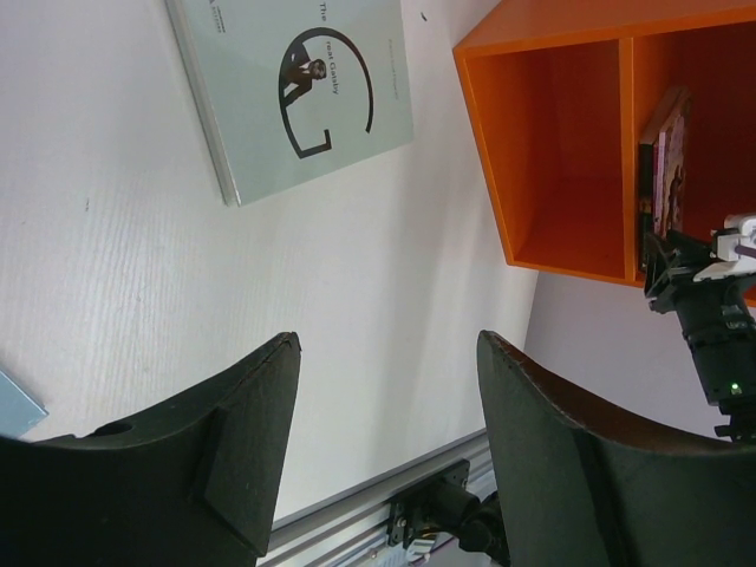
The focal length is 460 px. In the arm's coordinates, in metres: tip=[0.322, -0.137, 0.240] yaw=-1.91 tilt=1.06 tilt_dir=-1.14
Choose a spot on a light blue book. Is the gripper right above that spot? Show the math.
Light blue book: pixel (300, 83)
Spot straight below the gripper: (110, 268)
Offset right in the image ≈ 0.141 m
Offset up in the image ≈ 0.126 m
Image right, in the arm's axes = (cos(yaw), sin(yaw)) = (cos(-1.91), sin(-1.91)) = (-0.333, -0.943)
Image up, in the arm's axes = (-sin(yaw), cos(yaw)) = (0.943, -0.333)
Move = offset right × image right + offset up × image up = 0.141 × (-0.333, -0.943) + 0.126 × (0.943, -0.333) = (0.072, -0.175) m
New position = tip + move = (0.322, -0.137) + (0.072, -0.175) = (0.394, -0.312) m
Distance to move = √(0.072² + (-0.175)²) = 0.189 m
Lined up (within 0.02 m)? 0.189 ≥ 0.02, so no
